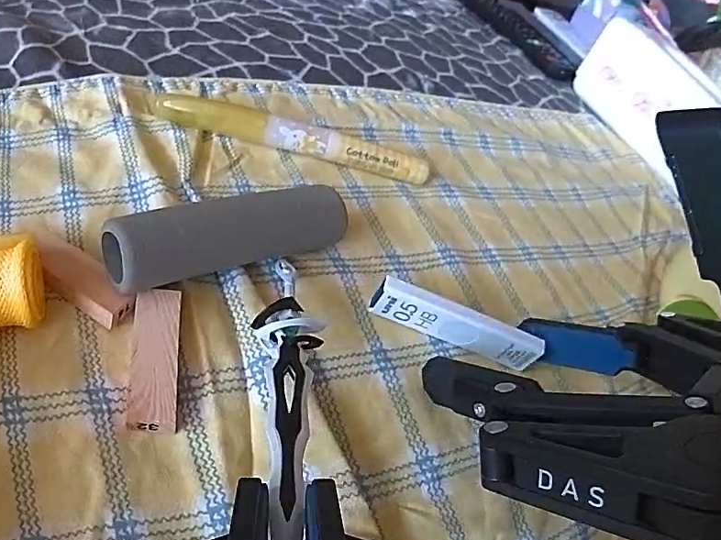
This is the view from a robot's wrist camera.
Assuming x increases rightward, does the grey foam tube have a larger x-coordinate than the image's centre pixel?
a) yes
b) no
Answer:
b)
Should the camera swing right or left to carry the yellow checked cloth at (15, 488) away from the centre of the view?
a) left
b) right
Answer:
b)
